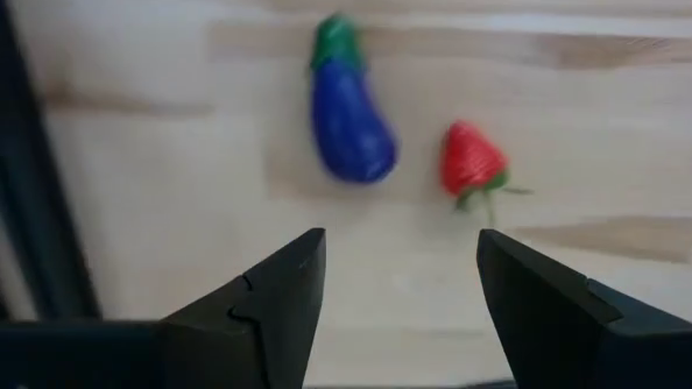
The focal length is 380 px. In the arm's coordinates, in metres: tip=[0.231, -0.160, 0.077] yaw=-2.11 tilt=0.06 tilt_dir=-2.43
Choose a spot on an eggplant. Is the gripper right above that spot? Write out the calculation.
Eggplant: pixel (355, 142)
Spot straight below the gripper: (390, 171)
Gap right in the image ~ -0.015 m
Gap up in the image ~ 0.015 m
Image right, in the arm's axes = (cos(yaw), sin(yaw)) = (cos(-2.11), sin(-2.11)) = (-0.513, -0.858)
Image up, in the arm's axes = (-sin(yaw), cos(yaw)) = (0.858, -0.513)
Move = gap right * image right + gap up * image up = -0.015 * (-0.513, -0.858) + 0.015 * (0.858, -0.513) = (0.021, 0.005) m
New position = tip + move = (0.231, -0.160) + (0.021, 0.005) = (0.252, -0.155) m
Distance to move = sqrt(0.021**2 + 0.005**2) = 0.022 m
Lined up (within 0.02 m)? 0.022 >= 0.02, so no
